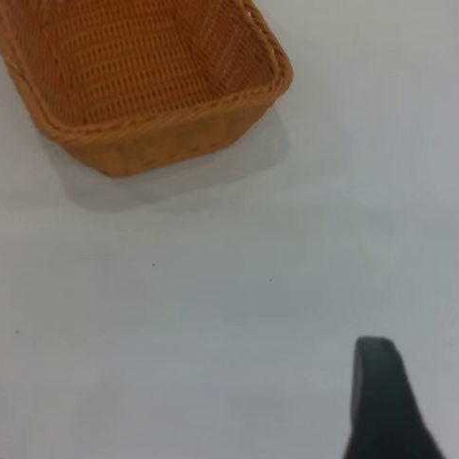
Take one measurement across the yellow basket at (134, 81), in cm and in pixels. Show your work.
Real size ≈ 20.0 cm
Edges: (16, 88), (288, 88)
Size in the image = 288 - 16 = 272 px
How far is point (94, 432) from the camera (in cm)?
39.8
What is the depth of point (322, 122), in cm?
55.4
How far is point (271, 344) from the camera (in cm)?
43.8
